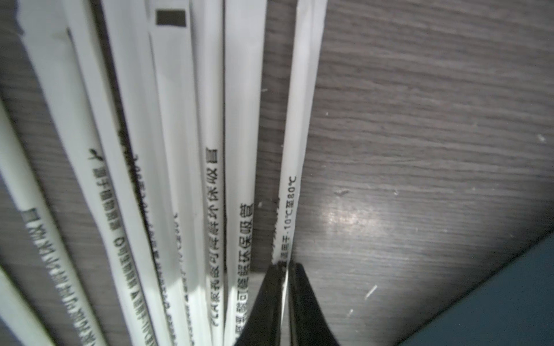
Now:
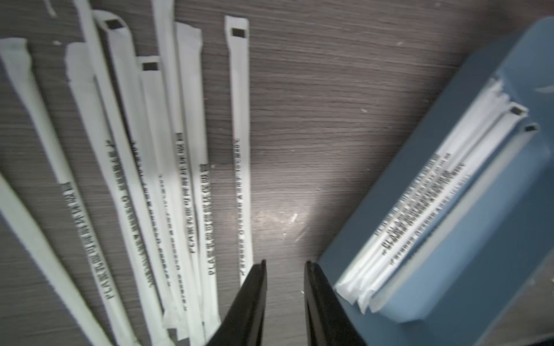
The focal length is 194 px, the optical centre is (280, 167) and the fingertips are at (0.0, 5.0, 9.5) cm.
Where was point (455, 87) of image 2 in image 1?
out of view
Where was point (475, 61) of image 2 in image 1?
out of view
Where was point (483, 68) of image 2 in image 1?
out of view
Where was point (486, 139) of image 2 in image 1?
out of view
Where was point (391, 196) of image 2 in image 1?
out of view
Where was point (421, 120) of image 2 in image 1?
out of view
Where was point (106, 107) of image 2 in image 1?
[88, 89]
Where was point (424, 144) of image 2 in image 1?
out of view
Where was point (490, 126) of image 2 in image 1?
out of view
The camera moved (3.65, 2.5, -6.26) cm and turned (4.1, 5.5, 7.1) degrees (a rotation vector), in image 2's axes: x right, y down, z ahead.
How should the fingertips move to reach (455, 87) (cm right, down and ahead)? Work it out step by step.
In image 1: out of view, so can't triangulate
Depth: about 15.9 cm
Right of the camera: about 14.4 cm
Down from the camera: about -6.2 cm
From the fingertips = (right, down, depth) - fingertips = (14.4, -6.2, 15.9) - (0.0, 5.0, 9.5) = (14.4, -11.2, 6.4) cm
If I closed now, would that point be between the fingertips? no
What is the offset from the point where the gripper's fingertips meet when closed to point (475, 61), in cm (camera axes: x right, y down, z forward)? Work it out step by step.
In image 1: out of view, so can't triangulate
Depth: about 15.8 cm
Right of the camera: about 16.0 cm
Down from the camera: about -8.2 cm
From the fingertips = (right, down, depth) - fingertips = (16.0, -8.2, 15.8) - (0.0, 5.0, 9.5) = (16.0, -13.2, 6.3) cm
If I closed now, would that point be between the fingertips? no
